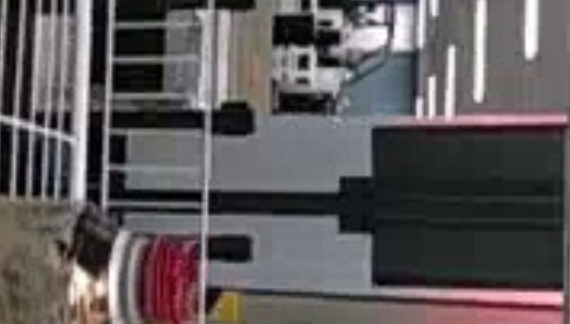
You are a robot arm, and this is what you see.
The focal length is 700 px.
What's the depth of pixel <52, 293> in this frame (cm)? 25.1 cm
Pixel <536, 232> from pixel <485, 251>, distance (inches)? 3.8 in
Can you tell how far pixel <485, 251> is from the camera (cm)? 140.6 cm
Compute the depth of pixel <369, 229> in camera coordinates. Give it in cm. 136.3 cm
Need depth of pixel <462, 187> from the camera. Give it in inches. 54.1 in
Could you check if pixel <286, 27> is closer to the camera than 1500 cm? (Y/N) Y
